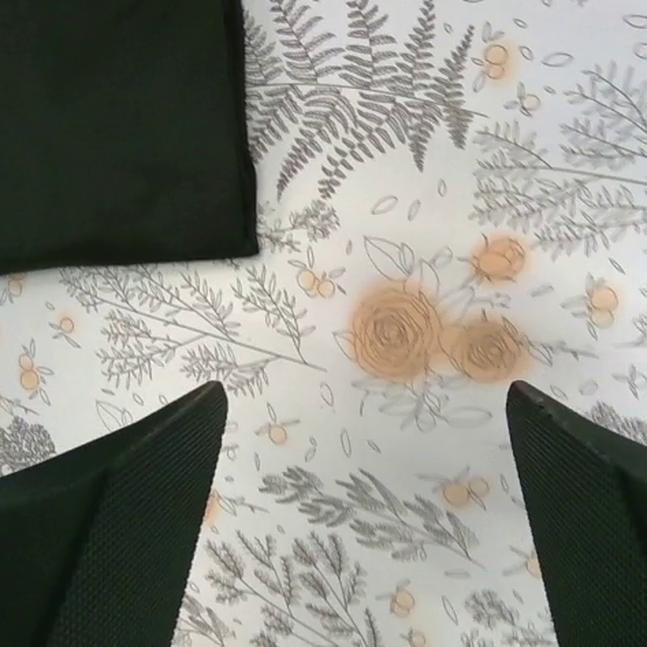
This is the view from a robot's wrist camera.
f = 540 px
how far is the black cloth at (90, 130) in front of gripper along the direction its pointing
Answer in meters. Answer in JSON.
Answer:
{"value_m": 0.162}
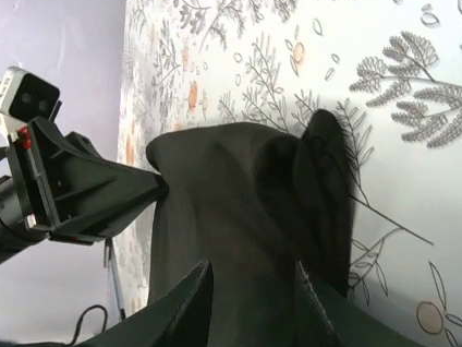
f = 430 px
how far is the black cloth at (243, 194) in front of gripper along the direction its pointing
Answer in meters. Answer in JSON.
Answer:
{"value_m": 0.046}
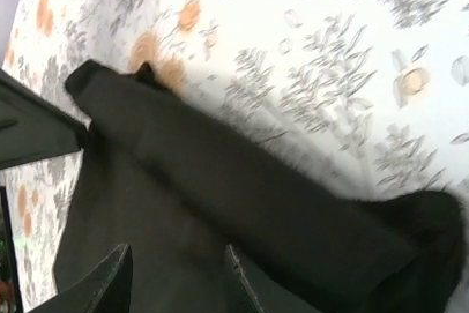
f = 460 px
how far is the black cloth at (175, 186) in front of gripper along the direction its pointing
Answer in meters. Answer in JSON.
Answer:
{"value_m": 0.062}
